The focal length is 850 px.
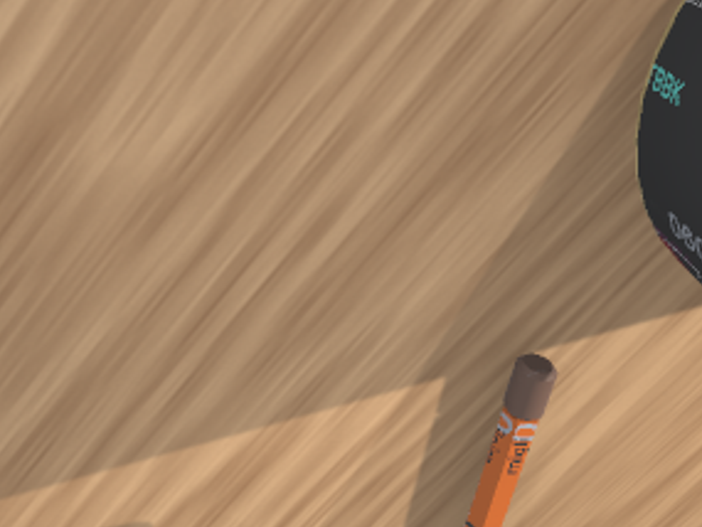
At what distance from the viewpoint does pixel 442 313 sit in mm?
143

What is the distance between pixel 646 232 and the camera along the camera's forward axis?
14.2cm

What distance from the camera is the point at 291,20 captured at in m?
0.113

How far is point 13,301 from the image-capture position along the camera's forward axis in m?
0.127

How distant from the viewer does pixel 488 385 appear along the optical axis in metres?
0.153

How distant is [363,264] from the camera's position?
0.443 ft

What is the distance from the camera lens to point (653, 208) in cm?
12.9

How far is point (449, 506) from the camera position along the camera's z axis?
16.8 centimetres

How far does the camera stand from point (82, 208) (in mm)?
121
